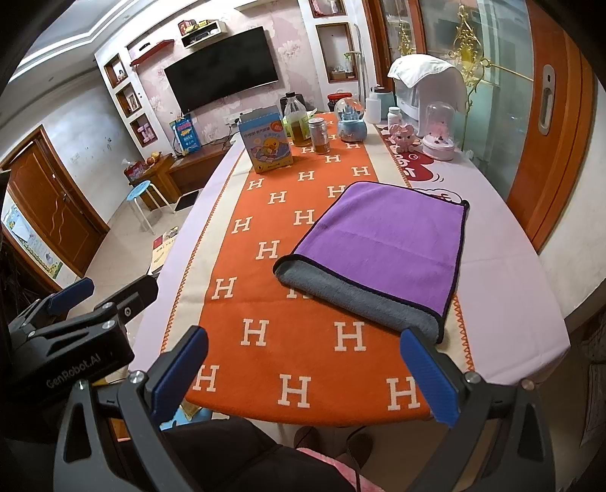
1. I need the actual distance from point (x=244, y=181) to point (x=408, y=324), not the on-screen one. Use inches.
roughly 23.7 inches
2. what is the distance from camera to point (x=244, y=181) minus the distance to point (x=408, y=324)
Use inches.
roughly 15.0 inches
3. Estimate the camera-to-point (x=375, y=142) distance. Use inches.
roughly 26.3 inches
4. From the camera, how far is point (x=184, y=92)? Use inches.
roughly 67.2 inches
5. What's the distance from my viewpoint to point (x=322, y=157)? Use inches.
roughly 26.0 inches
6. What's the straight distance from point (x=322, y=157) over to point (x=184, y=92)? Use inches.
roughly 86.9 inches
